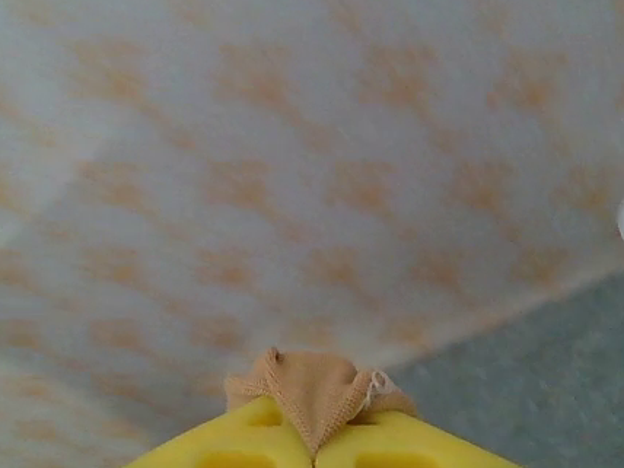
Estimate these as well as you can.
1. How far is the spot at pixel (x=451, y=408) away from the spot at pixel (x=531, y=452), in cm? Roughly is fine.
About 8 centimeters.
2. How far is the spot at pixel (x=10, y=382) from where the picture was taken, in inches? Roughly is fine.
About 24 inches.
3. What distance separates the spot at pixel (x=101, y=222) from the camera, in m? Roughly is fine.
About 0.45 meters.
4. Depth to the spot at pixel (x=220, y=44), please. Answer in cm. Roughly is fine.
About 35 centimeters.
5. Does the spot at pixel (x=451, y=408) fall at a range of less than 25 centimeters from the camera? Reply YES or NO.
NO.
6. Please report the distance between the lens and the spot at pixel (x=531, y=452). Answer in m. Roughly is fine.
About 0.47 meters.
